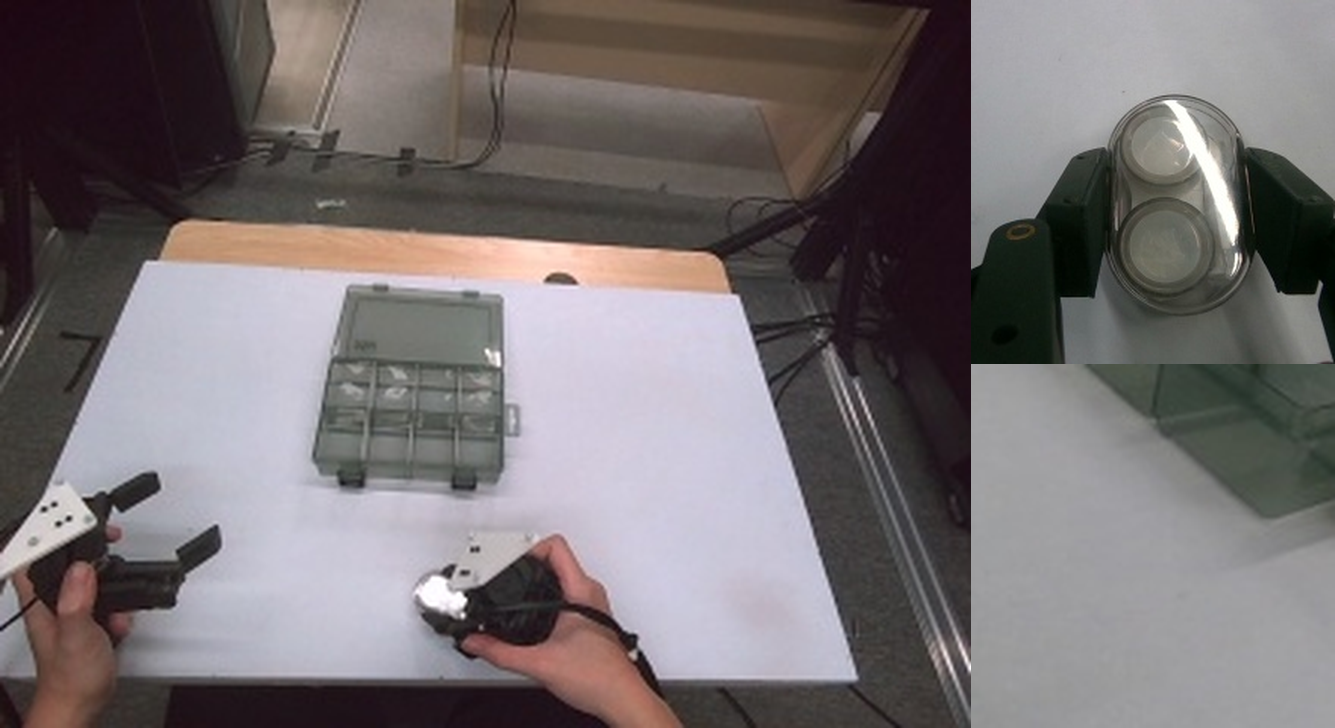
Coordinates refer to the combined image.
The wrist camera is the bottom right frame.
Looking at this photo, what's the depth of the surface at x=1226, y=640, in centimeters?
19.0 cm
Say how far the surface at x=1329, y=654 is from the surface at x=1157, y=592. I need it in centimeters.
4.7 cm
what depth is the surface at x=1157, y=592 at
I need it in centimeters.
20.0 cm
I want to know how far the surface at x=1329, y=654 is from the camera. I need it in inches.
7.6 in
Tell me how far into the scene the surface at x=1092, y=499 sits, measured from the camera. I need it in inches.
8.9 in
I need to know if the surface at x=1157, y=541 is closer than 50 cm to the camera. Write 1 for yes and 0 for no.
1
